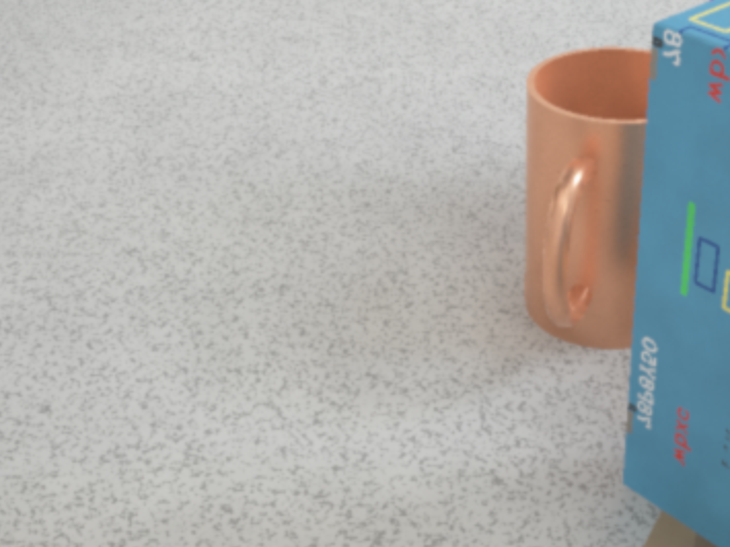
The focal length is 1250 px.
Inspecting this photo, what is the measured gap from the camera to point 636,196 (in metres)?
0.487

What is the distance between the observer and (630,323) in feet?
1.708

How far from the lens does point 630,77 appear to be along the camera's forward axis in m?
0.535

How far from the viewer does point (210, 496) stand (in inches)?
18.50
